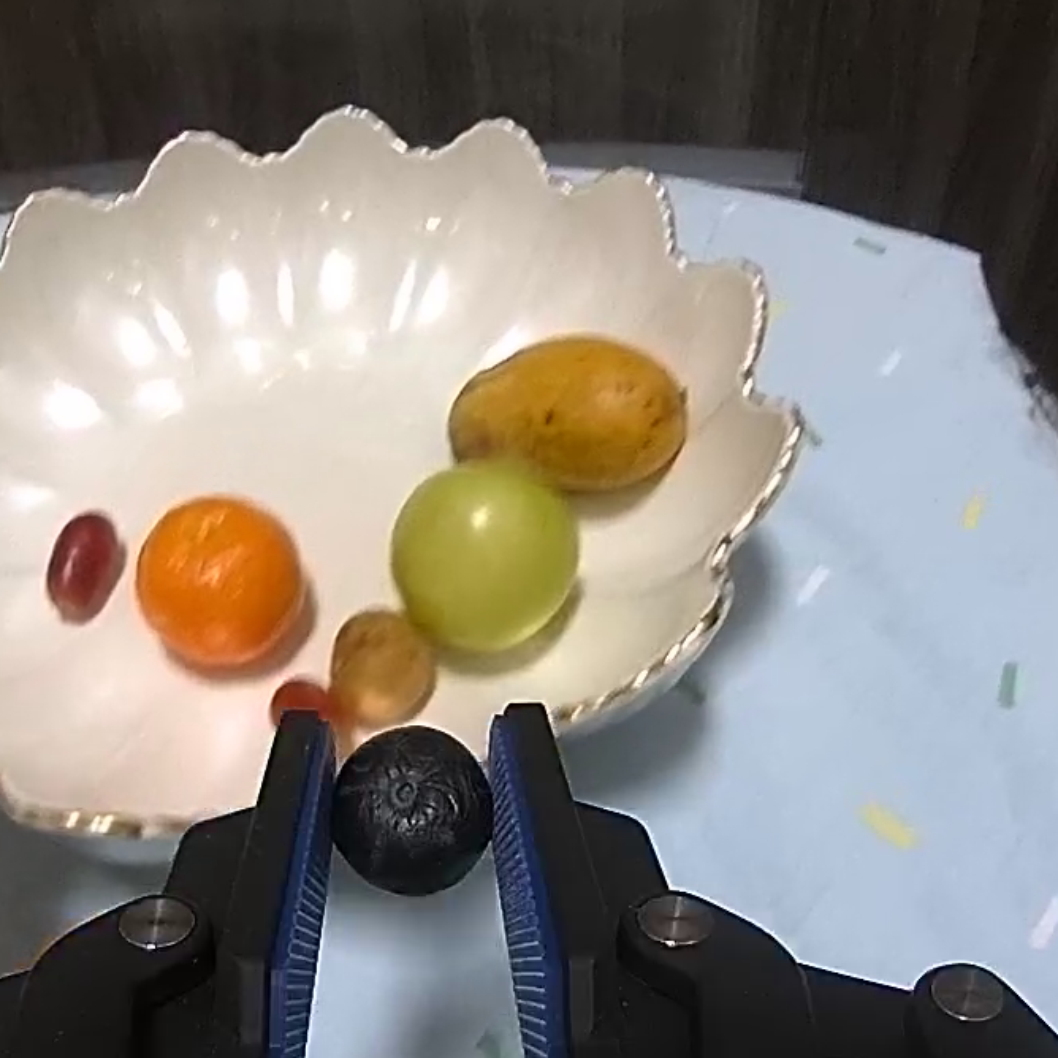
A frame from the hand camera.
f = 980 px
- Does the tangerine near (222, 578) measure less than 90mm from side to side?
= Yes.
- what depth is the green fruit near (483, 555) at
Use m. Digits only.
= 0.234
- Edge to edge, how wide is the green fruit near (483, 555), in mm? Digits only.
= 48
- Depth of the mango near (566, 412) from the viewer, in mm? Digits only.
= 263
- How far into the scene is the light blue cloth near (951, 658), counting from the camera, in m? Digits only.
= 0.239
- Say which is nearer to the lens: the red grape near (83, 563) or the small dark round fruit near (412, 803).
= small dark round fruit
